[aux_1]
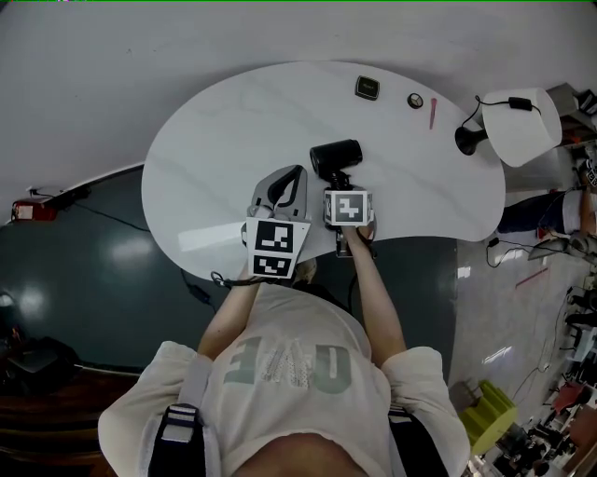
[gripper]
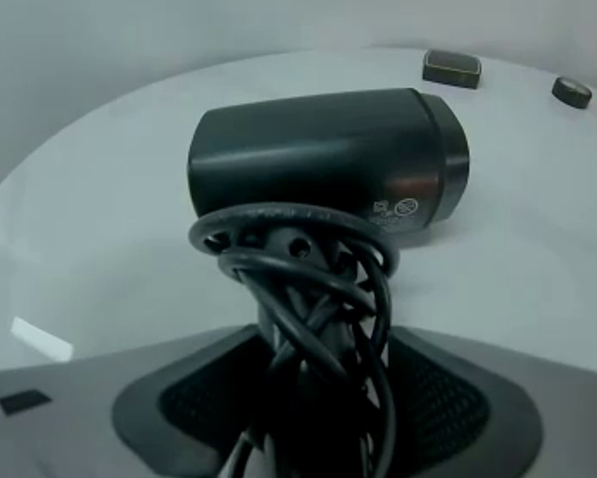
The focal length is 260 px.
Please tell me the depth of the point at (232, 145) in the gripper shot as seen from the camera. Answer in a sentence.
The point at (232, 145) in the gripper shot sits 116 mm from the camera.
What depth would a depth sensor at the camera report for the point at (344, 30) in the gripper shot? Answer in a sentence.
Judging by eye, the point at (344, 30) in the gripper shot is 296 mm from the camera.
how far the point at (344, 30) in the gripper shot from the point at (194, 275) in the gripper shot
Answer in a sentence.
From the point at (344, 30) in the gripper shot to the point at (194, 275) in the gripper shot it is 370 mm.
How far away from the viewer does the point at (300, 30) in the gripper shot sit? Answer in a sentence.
In camera coordinates, the point at (300, 30) in the gripper shot has a depth of 305 mm.
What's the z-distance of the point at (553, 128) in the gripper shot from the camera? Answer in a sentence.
The point at (553, 128) in the gripper shot has a depth from the camera of 179 mm.
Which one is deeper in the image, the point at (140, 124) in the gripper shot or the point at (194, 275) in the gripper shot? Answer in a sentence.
Of the pair the point at (194, 275) in the gripper shot and the point at (140, 124) in the gripper shot, the one farther out is the point at (140, 124) in the gripper shot.
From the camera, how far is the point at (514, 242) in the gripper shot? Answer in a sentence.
The depth at the point at (514, 242) in the gripper shot is 134 mm.
